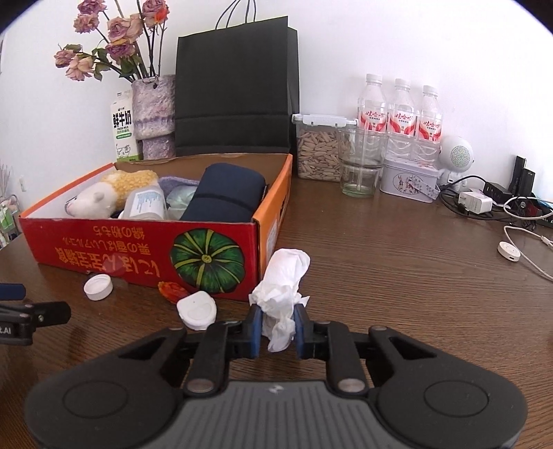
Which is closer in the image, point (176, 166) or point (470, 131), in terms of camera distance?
point (176, 166)

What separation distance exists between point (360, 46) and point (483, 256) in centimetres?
46.5

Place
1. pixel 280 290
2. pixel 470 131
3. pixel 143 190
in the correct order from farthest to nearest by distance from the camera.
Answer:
pixel 470 131 > pixel 143 190 > pixel 280 290

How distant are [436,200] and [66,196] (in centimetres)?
62.5

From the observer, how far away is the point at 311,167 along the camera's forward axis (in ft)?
1.52

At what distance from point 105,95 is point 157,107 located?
343mm

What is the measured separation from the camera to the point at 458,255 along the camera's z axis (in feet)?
0.84

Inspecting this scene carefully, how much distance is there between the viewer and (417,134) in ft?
1.40

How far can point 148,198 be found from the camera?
214 millimetres

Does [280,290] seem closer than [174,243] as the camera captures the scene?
Yes

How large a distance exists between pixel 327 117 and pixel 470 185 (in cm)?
36.5

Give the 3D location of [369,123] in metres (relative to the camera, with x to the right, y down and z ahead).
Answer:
(0.177, -0.243, 0.430)

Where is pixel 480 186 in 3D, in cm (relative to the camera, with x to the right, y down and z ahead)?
(48.0, -14.8, 45.3)

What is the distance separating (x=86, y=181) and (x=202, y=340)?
1.302 ft

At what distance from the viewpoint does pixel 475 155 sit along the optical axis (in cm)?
43.8

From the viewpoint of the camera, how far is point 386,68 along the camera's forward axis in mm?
405

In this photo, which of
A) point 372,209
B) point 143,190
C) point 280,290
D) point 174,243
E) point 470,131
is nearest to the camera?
point 280,290

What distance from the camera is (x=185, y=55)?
1.288 ft

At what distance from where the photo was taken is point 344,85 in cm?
45.1

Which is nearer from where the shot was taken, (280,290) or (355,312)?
(280,290)

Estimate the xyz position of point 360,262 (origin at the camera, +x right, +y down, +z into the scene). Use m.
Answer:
(0.082, 0.013, 0.246)

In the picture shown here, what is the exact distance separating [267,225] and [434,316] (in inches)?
6.14

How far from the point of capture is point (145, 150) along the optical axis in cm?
52.9
